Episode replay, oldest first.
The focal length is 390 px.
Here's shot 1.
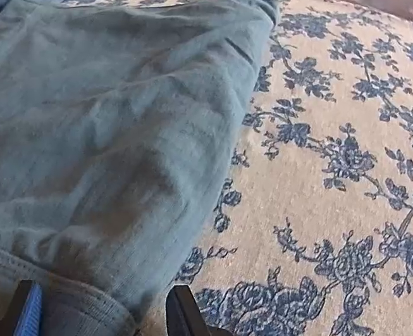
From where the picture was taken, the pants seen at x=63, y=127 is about 17.5 cm away.
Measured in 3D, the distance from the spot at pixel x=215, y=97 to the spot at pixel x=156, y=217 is 8.0 cm.
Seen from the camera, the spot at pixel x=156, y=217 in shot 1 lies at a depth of 13.9 cm.
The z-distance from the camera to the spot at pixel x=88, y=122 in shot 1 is 17.9 cm.
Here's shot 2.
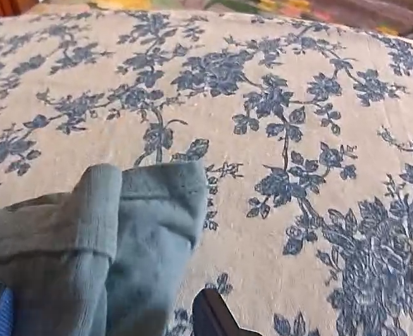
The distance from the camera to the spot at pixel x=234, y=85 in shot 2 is 25.6 cm.
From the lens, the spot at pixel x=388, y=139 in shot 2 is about 21.8 cm away.
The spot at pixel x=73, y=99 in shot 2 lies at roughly 24.7 cm from the camera.
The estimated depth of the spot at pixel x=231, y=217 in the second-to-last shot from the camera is 16.5 cm.
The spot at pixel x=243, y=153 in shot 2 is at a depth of 20.7 cm.
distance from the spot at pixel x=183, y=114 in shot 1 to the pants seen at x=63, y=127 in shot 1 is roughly 5.7 cm
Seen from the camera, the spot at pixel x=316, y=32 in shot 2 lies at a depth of 32.0 cm.
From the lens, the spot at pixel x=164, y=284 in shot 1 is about 13.0 cm away.
